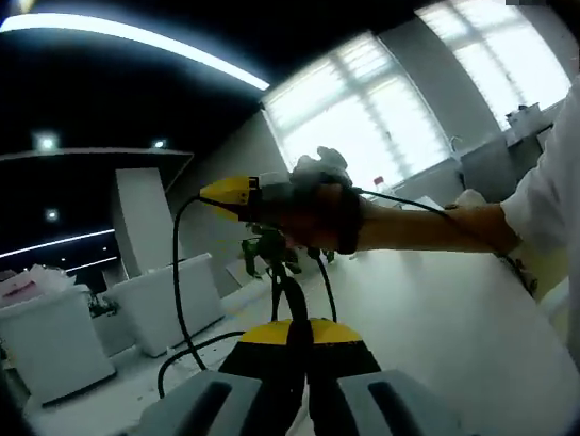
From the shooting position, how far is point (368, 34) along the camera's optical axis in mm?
1933

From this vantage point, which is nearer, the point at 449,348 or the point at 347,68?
the point at 449,348

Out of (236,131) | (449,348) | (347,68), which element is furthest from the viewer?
(236,131)

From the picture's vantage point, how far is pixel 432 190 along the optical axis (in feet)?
6.309

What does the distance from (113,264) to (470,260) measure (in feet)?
19.979

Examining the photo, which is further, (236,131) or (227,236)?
(227,236)

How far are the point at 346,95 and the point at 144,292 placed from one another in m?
2.608

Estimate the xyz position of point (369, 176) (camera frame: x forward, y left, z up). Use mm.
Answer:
(2296, -863, 448)

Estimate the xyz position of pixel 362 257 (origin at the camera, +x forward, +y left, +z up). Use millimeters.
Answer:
(780, -262, -145)

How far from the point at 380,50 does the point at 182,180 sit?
3.948 m

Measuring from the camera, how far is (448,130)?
1728mm

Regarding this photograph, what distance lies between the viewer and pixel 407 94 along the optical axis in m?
1.909

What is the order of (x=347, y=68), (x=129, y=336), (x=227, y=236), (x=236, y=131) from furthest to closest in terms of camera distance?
(x=227, y=236), (x=236, y=131), (x=347, y=68), (x=129, y=336)

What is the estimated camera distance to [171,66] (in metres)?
1.756

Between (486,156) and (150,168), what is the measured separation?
394.3cm

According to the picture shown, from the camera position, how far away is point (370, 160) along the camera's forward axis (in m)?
2.261

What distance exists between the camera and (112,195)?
252.0cm

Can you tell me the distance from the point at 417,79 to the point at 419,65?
18.9 centimetres

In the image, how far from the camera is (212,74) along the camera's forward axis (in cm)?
215.0

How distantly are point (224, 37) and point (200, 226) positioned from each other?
302.1 centimetres

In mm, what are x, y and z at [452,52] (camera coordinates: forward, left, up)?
(1461, -1780, 1821)

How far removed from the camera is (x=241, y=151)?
311.9 centimetres
